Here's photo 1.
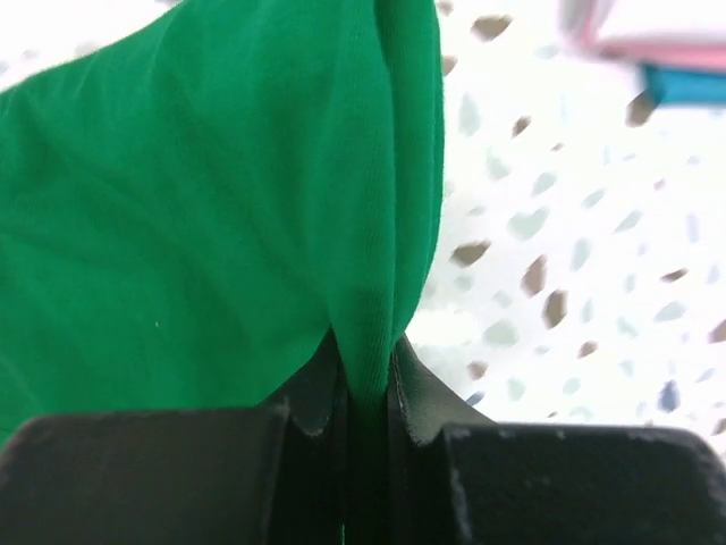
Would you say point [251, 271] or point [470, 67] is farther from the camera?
Point [470, 67] sits farther back.

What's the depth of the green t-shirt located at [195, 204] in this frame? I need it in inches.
It's 6 inches away.

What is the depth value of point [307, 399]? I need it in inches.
That's 3 inches.

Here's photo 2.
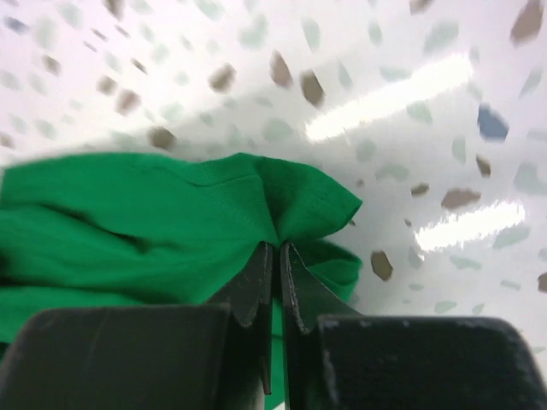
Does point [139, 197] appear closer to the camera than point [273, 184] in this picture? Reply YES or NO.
NO

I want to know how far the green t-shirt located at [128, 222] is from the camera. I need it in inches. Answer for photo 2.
10 inches from the camera.

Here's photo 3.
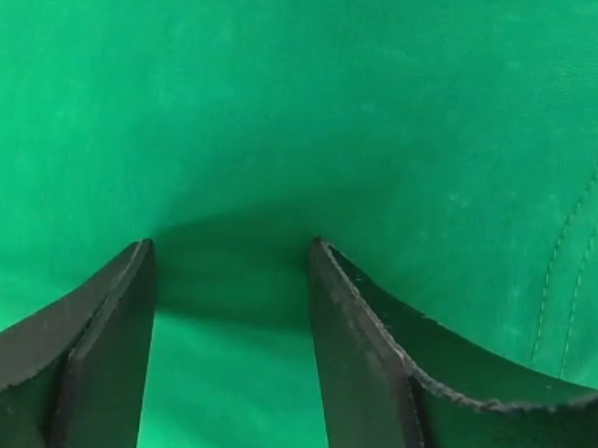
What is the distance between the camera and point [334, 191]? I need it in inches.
Somewhere near 6 inches.

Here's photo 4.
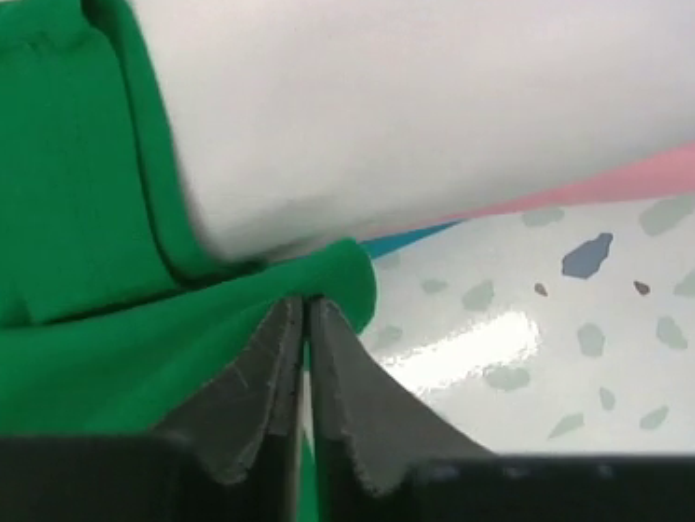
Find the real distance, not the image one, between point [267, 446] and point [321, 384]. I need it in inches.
It comes to 1 inch.

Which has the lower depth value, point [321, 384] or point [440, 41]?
Going with point [321, 384].

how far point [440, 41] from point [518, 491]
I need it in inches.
~6 inches

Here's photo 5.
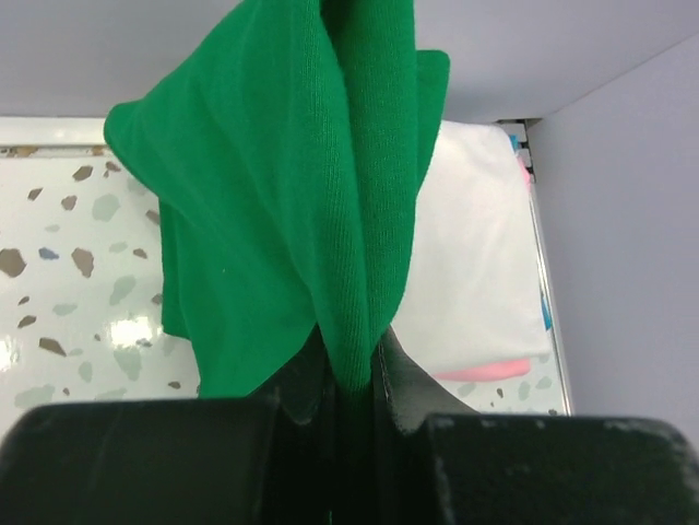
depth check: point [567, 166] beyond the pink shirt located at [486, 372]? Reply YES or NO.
YES

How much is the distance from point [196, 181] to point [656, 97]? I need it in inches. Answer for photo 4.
I get 4 inches.

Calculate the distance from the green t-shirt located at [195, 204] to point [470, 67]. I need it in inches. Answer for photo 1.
The distance is about 6 inches.

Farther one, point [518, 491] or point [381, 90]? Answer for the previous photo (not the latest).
Point [381, 90] is more distant.

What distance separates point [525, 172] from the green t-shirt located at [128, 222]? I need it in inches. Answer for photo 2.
I get 10 inches.

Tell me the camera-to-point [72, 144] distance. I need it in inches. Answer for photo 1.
I'd estimate 6 inches.

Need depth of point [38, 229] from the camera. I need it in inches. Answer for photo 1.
Point [38, 229] sits about 7 inches away.

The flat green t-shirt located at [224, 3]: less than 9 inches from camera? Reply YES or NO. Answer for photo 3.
YES

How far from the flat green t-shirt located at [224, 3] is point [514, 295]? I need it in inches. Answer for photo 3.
They're about 4 inches apart.

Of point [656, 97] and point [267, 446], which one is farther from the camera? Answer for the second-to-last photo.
Point [656, 97] is further away.

